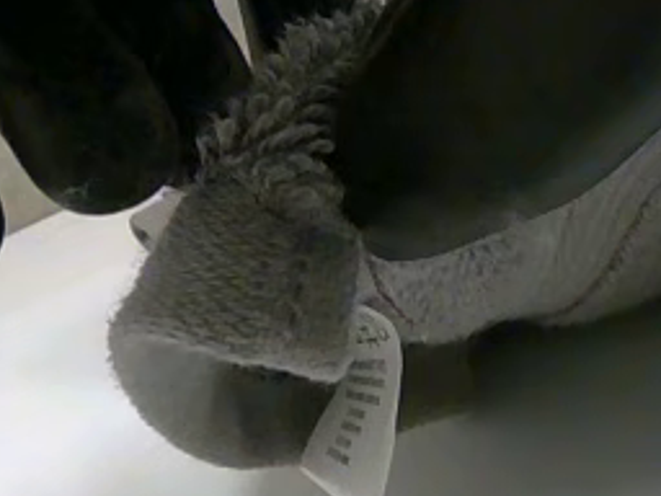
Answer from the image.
Q: Between point [89, 422] and point [47, 226], which is nearer the lens? Answer in a sentence.
A: Of the two, point [47, 226] and point [89, 422], the one nearest the camera is point [89, 422].
Q: Range to point [14, 357]? Round it. Answer in a sentence.
A: From the lens, point [14, 357] is about 39 cm away.
Q: Given 46 cm, is point [34, 417] nearer the camera than that? (Y/N)
A: Y.
Q: please estimate depth for point [50, 396]
Round it. Answer in a sentence.
A: In camera coordinates, point [50, 396] has a depth of 35 cm.
Q: Measure point [34, 417] to point [89, 422], straight line. Round it. Answer in a sentence.
A: The Euclidean distance from point [34, 417] to point [89, 422] measures 3 cm.
Q: Now find how far point [50, 396] is from point [14, 357]. Round it. Answer in a sentence.
A: Point [14, 357] and point [50, 396] are 6 cm apart.
